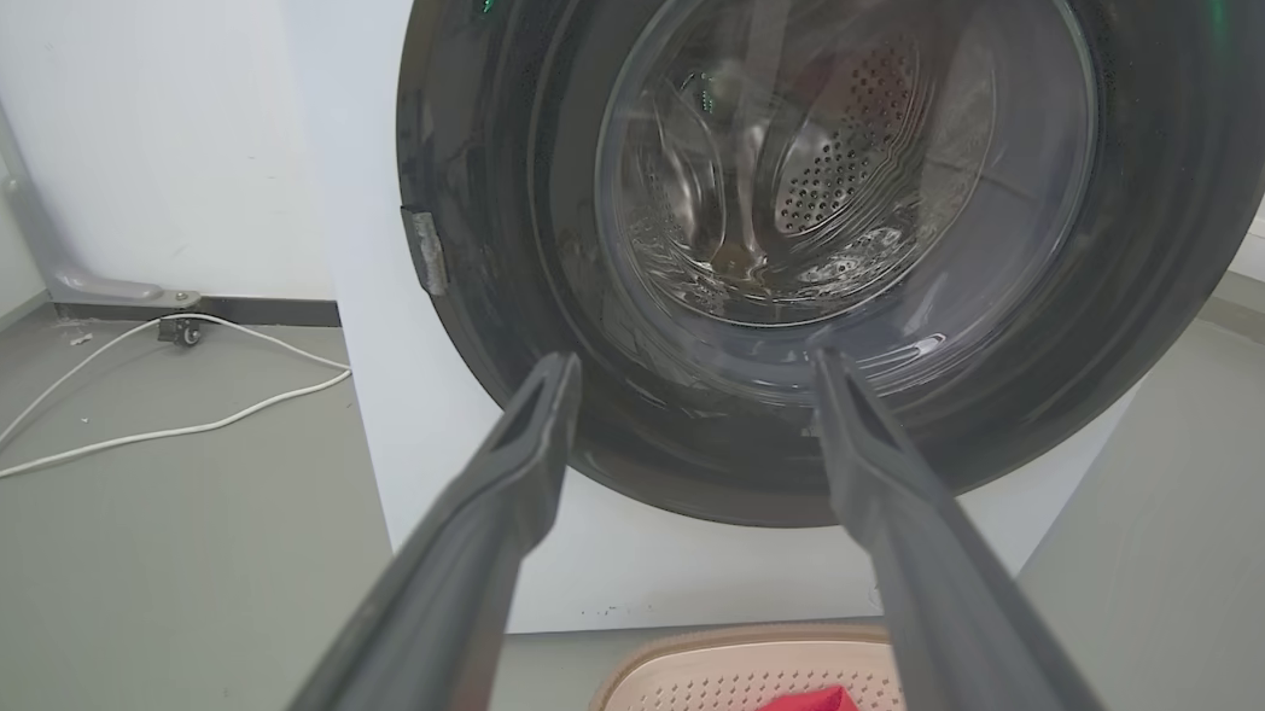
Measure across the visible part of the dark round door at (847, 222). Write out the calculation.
True span: about 50.0 cm
Edges: (403, 222), (1249, 222)
Span in pixels = 1249 - 403 = 846 px
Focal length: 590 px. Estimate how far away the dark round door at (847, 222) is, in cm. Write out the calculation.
Depth = focal length * true span / span in pixels = 590 * 50.0 / 846 = 34.9 cm
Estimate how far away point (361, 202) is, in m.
0.334
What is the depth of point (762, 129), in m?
0.395
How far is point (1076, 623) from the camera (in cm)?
68.7
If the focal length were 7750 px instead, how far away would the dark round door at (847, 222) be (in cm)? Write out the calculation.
Depth = focal length * true span / span in pixels = 7750 * 50.0 / 846 = 458.0 cm
